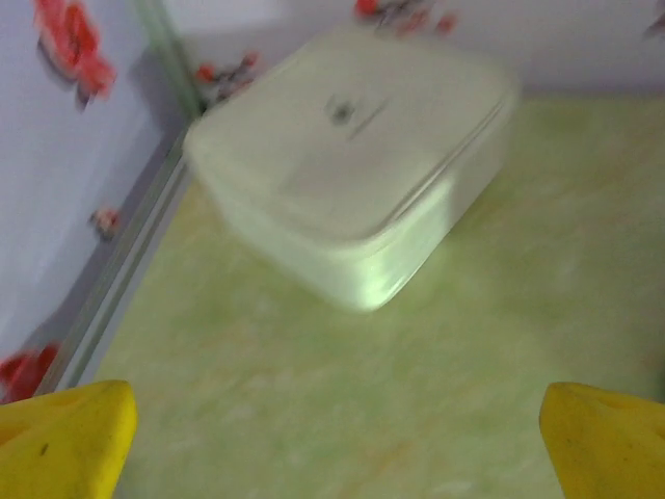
the spot at (69, 234) camera distance	423 mm
the spot at (360, 49) camera distance	422 mm
the spot at (493, 131) camera distance	345 mm
the white box near (354, 156) camera distance	332 mm
the spot at (28, 17) camera distance	365 mm
the spot at (238, 147) camera distance	356 mm
